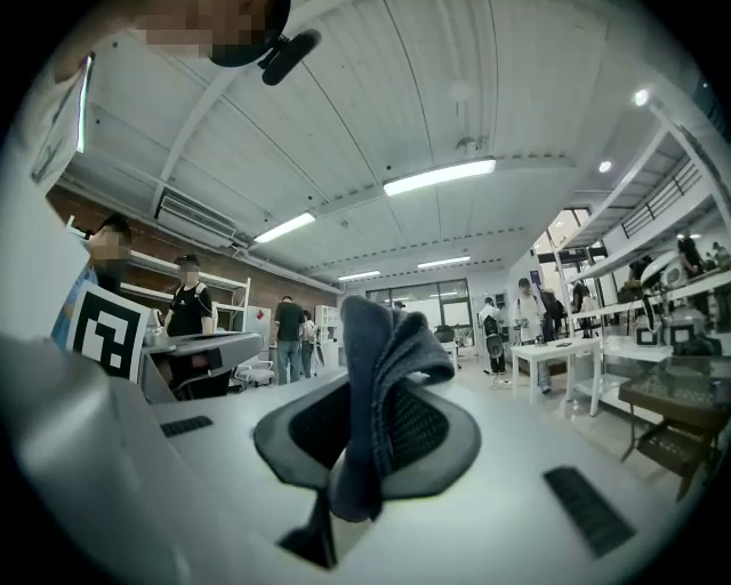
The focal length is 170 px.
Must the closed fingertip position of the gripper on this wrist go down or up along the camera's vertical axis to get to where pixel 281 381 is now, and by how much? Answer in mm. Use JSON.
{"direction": "down", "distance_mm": 1557}

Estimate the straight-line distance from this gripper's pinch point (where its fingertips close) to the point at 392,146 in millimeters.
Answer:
2135

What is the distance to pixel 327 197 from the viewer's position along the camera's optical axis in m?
2.279

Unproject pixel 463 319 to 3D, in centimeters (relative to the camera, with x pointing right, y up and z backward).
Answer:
(284.8, -102.4, -488.0)

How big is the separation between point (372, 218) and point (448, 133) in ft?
5.710

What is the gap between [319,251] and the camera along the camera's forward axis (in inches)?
155.71

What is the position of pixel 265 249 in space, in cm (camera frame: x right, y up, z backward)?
(-243.1, 84.5, -360.5)

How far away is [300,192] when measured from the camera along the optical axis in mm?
2138

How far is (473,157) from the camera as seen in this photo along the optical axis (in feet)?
5.114

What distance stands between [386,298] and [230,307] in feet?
14.655

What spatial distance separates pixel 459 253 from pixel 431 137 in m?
3.258

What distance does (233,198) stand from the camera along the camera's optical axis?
2.008m

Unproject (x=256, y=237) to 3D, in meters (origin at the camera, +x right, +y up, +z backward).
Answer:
(-1.840, 0.792, -2.440)

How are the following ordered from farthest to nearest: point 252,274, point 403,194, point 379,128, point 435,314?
point 435,314, point 252,274, point 403,194, point 379,128

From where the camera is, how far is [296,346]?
2747mm

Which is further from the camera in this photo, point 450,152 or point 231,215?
point 231,215

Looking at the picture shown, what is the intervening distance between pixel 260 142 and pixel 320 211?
123.3cm

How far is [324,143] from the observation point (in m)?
1.483

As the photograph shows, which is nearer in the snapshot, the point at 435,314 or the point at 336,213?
the point at 336,213

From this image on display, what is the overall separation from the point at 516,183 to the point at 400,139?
181.9cm

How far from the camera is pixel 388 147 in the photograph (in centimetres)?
156.9

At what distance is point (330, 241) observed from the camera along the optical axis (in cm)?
353.8

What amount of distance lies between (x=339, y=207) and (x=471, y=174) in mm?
1678

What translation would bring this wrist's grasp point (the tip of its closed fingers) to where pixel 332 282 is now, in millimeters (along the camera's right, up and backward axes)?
(-1280, 167, -5749)

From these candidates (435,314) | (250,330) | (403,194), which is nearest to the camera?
(403,194)

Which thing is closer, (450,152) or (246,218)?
(450,152)

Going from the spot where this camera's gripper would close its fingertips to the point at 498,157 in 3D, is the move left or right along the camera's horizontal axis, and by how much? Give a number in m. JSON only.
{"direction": "right", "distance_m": 1.540}
